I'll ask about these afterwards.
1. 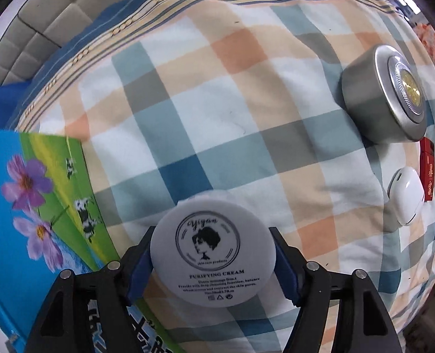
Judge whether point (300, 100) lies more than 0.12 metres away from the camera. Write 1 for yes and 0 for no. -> 0
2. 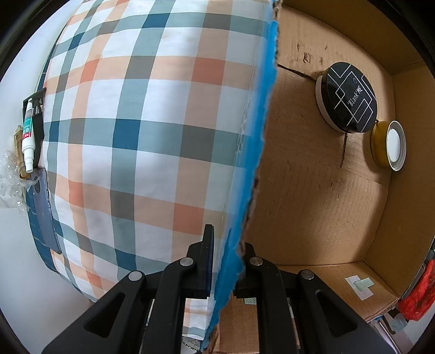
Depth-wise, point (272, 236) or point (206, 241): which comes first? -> point (206, 241)
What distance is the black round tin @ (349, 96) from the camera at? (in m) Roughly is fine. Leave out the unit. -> 0.11
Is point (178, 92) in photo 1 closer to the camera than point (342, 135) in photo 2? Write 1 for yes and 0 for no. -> 1
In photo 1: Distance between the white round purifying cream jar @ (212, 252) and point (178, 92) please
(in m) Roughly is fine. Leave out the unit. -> 0.09
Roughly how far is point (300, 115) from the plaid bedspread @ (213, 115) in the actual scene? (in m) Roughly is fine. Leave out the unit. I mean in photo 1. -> 0.05
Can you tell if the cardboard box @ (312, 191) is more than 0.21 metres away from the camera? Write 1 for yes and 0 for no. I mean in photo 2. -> 0
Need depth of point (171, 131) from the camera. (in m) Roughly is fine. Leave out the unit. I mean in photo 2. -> 0.14
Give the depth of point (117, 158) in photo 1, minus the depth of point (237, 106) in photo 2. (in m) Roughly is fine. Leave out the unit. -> -0.04
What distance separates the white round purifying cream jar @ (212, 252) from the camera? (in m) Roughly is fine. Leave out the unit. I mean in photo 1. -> 0.08
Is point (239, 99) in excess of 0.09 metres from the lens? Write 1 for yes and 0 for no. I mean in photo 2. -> 1
